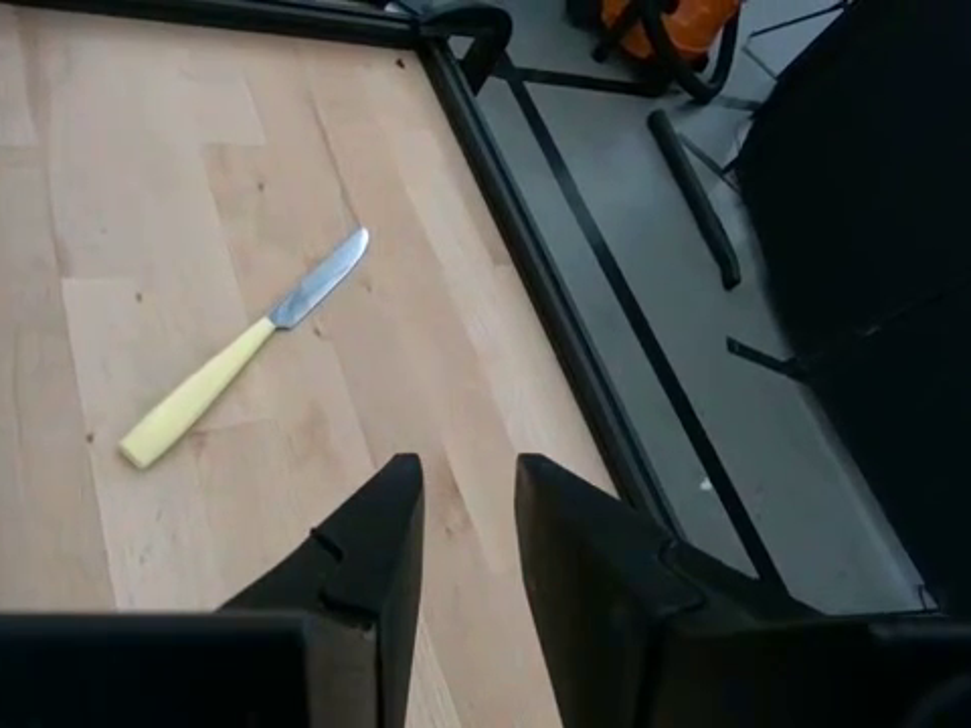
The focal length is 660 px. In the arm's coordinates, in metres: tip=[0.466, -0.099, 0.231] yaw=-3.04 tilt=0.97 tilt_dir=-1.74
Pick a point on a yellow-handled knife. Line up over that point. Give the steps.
Yellow-handled knife: pixel (237, 362)
Where the gripper would land: (238, 665)
Offset right in the image ≈ -0.022 m
Offset up in the image ≈ 0.150 m
Image right, in the arm's axes = (cos(yaw), sin(yaw)) = (cos(-3.04), sin(-3.04)) = (-0.995, -0.101)
Image up, in the arm's axes = (-sin(yaw), cos(yaw)) = (0.101, -0.995)
Move = offset right · image right + offset up · image up = -0.022 · (-0.995, -0.101) + 0.150 · (0.101, -0.995) = (0.037, -0.147) m
New position = tip + move = (0.466, -0.099) + (0.037, -0.147) = (0.503, -0.246) m
Length of the move = √(0.037² + (-0.147)²) = 0.152 m
Lined up to begin with (within 0.02 m)? 0.152 ≥ 0.02, so no
